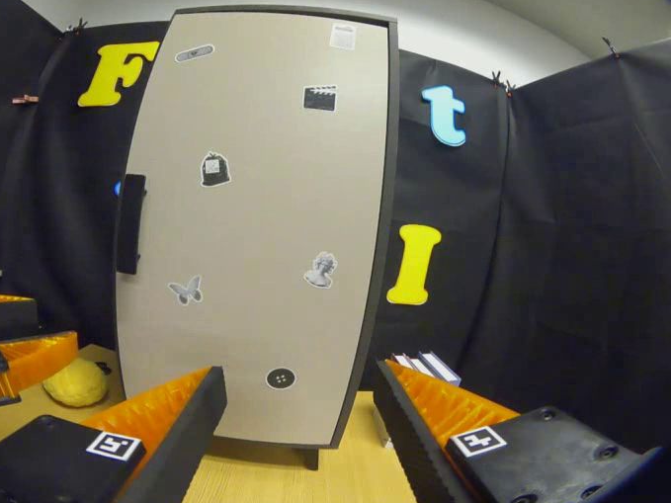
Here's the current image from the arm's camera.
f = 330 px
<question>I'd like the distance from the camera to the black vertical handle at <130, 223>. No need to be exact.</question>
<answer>The camera is separated from the black vertical handle at <130, 223> by 12in.</answer>
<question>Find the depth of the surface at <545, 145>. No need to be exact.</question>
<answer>From the lens, the surface at <545, 145> is about 29in away.</answer>
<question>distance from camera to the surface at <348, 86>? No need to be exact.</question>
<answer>In this image, the depth of the surface at <348, 86> is roughly 13in.</answer>
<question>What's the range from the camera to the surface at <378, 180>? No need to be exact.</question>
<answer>The camera's distance to the surface at <378, 180> comes out to 13in.</answer>
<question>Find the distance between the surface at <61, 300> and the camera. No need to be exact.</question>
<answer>In this image, the depth of the surface at <61, 300> is roughly 24in.</answer>
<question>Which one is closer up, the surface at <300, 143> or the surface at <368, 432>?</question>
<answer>In this photo, of the surface at <300, 143> and the surface at <368, 432>, the one closer to the camera is the surface at <300, 143>.</answer>
